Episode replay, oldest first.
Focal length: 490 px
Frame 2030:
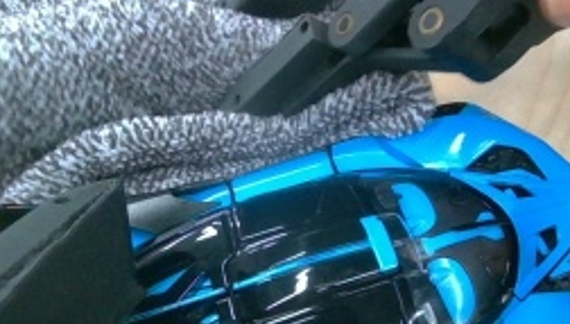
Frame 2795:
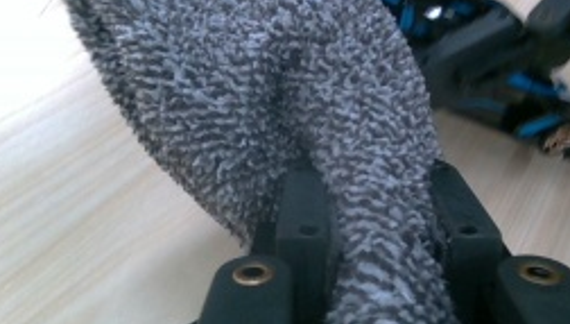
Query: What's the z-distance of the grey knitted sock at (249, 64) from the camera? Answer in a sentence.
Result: It's 10.3 cm away.
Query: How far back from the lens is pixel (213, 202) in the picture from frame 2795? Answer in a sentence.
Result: That's 11.3 cm.
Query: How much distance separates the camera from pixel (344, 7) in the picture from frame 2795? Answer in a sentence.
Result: It's 11.2 cm away.
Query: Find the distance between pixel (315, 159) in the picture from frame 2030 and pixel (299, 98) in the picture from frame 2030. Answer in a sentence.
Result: It's about 1.6 cm.
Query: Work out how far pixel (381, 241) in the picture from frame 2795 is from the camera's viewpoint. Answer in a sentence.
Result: I'd say 8.2 cm.
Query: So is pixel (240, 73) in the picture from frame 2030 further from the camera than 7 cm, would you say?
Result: Yes
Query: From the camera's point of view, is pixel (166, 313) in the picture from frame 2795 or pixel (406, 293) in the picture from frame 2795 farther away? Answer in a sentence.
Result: Pixel (166, 313) in the picture from frame 2795 is further away.
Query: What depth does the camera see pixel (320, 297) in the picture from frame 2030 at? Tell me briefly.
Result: Depth: 9.4 cm.
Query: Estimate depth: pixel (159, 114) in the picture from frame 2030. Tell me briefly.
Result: 12.5 cm.
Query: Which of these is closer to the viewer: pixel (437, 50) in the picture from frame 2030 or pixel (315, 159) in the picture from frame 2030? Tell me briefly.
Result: Pixel (437, 50) in the picture from frame 2030.
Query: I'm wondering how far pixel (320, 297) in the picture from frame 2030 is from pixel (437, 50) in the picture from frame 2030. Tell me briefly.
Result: Around 5.2 cm.
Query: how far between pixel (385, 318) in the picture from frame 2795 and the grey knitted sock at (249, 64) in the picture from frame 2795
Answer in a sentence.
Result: I get 5.8 cm.
